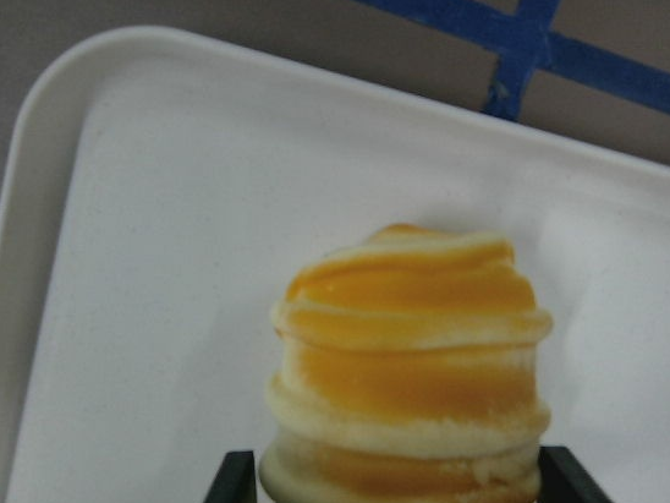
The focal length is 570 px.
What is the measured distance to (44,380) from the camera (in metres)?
0.16

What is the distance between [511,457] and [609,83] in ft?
0.32

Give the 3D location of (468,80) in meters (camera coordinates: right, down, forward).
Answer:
(0.035, -0.045, 0.149)

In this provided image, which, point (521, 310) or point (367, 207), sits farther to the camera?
point (367, 207)

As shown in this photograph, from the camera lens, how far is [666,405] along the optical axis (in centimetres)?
15.3

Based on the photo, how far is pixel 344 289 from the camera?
0.12m

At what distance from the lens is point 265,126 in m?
0.15

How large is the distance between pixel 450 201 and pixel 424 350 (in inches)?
1.97

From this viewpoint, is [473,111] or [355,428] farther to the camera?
[473,111]

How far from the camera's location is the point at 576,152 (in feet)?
0.47

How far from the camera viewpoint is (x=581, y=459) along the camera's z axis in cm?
15.5

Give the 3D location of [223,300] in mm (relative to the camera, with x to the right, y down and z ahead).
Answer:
(-30, 13, 153)

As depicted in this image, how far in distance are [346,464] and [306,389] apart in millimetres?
17

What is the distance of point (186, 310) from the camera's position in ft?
0.50

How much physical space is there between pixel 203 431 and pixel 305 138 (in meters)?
0.08

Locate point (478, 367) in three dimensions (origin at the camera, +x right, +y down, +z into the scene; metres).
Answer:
(0.029, 0.024, 0.115)

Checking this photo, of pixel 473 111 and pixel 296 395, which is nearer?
pixel 296 395

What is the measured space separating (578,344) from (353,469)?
0.08m

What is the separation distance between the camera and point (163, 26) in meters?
0.15

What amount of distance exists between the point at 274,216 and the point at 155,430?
0.222ft

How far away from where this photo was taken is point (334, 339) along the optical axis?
116 millimetres
